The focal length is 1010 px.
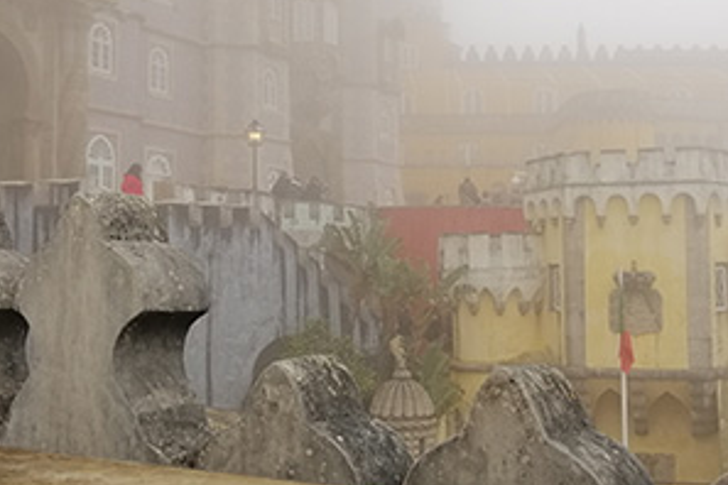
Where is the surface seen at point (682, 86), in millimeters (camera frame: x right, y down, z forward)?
(18585, -9103, 58892)

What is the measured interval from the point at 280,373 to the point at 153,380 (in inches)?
26.9

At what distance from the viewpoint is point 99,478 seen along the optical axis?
244 cm

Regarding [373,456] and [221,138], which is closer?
[373,456]

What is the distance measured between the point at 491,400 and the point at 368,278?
70.3ft

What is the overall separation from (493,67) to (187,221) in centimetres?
4369

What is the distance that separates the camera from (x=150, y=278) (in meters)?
2.97

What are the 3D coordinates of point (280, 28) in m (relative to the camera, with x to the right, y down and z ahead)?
(-3.03, -7.78, 36.34)

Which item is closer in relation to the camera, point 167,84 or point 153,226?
point 153,226

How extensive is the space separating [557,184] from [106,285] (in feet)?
80.8

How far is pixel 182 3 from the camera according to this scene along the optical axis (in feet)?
107

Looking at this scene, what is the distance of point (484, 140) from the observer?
55939mm

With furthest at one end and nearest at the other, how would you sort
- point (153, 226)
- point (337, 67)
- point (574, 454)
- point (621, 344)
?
point (337, 67) → point (621, 344) → point (153, 226) → point (574, 454)

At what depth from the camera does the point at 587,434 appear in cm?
239

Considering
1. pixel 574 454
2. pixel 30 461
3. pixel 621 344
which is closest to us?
pixel 574 454

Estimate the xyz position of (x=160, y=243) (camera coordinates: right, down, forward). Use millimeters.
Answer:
(-635, 2, 3163)

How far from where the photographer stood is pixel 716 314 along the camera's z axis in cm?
2563

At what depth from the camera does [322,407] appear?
2.58 metres

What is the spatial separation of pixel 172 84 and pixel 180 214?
14.3 metres

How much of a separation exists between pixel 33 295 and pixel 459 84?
55.8m

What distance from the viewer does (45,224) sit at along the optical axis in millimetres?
16236

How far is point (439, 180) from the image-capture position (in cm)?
5509

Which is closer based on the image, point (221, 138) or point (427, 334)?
point (427, 334)
